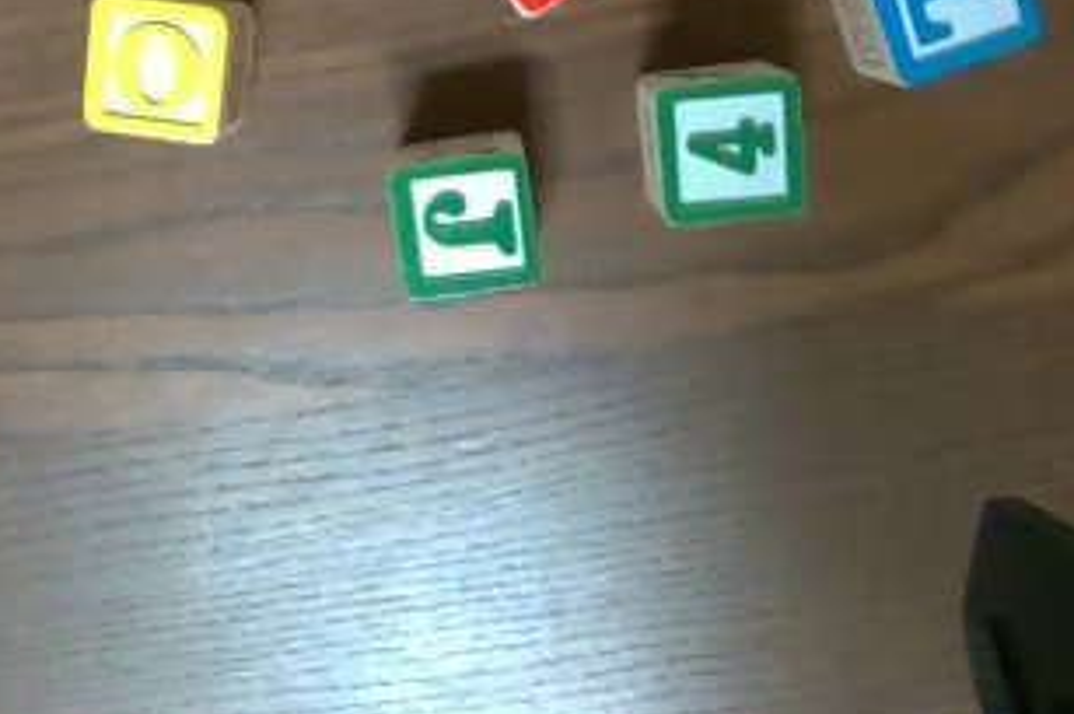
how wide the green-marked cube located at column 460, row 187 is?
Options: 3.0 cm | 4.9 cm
3.0 cm
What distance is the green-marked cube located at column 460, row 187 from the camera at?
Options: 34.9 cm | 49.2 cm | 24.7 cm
24.7 cm
